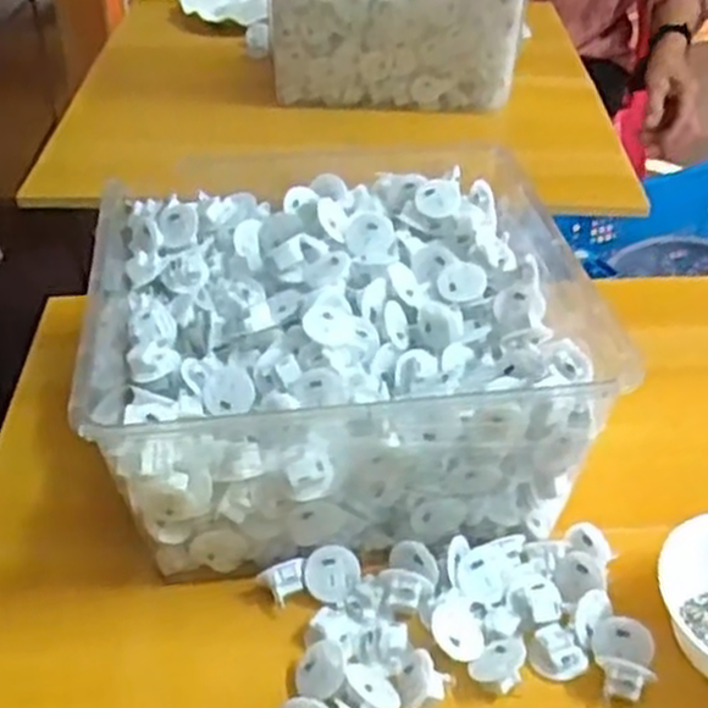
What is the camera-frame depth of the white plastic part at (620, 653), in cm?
52.7
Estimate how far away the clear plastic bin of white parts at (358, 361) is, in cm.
65.8
